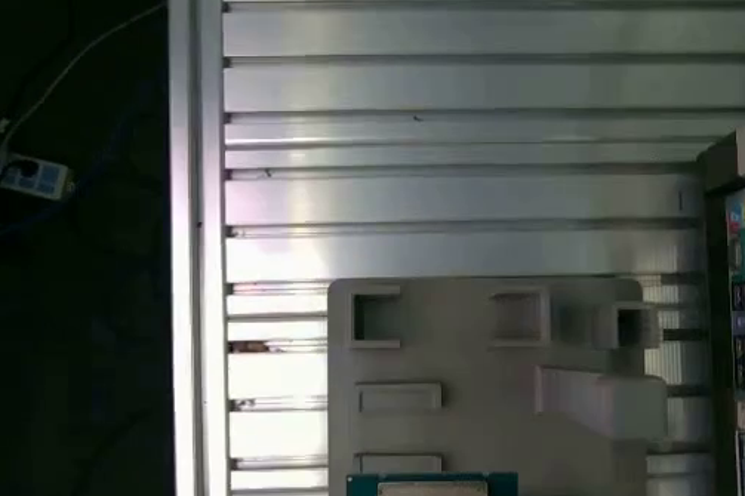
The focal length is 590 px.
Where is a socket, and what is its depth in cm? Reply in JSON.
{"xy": [49, 184], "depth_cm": 117.9}
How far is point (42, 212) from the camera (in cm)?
118.7
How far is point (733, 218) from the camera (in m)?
0.39
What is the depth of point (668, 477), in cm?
40.6
